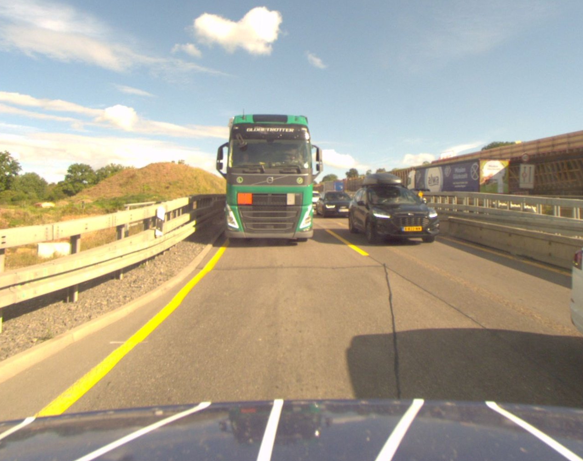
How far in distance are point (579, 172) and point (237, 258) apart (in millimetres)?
34613

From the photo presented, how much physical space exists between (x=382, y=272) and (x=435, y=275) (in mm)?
999

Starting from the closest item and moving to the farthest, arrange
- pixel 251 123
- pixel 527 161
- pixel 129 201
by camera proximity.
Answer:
pixel 251 123, pixel 527 161, pixel 129 201

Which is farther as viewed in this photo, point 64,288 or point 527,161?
point 527,161

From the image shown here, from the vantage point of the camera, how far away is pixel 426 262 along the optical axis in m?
9.63

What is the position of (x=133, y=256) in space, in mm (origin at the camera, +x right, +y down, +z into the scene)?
(-2519, 398, 6558)

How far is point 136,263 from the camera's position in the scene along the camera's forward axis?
6793mm

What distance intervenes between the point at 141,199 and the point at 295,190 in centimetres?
7144

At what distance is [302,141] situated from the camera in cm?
1168

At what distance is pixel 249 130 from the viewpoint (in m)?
10.9

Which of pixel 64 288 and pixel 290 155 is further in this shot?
pixel 290 155

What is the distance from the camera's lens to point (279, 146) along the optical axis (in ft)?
37.0

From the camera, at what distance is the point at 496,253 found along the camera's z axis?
1045 centimetres

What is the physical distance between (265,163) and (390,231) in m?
4.35

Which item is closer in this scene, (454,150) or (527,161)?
(527,161)

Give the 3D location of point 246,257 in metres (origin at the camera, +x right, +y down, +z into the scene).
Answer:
(-1.17, 0.65, 10.59)

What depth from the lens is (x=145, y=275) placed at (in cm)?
786

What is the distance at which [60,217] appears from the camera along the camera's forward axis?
69.3 metres

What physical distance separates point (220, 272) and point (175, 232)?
1945 millimetres

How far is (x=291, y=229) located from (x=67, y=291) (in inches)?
264

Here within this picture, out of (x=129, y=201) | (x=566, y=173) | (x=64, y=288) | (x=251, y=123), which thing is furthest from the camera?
(x=129, y=201)

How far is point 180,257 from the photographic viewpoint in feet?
33.1

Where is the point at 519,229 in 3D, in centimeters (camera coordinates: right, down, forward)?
(631, -5, 1173)
